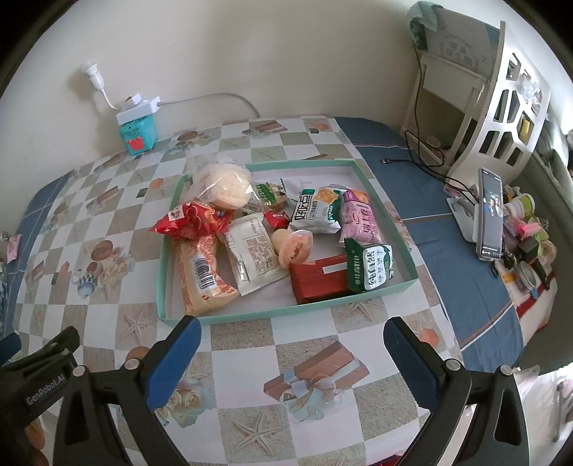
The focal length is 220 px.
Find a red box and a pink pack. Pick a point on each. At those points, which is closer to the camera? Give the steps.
Red box: pixel (318, 281), depth ≈ 22.1 cm
Pink pack: pixel (360, 218), depth ≈ 25.7 cm
Comparison: 22.1 < 25.7
Answer: red box
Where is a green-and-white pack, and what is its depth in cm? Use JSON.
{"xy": [372, 269], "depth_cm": 20.0}
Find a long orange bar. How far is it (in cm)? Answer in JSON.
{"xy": [202, 276], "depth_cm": 20.2}
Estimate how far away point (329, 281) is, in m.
0.22
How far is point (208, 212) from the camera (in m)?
0.20
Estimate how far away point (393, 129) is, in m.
0.58
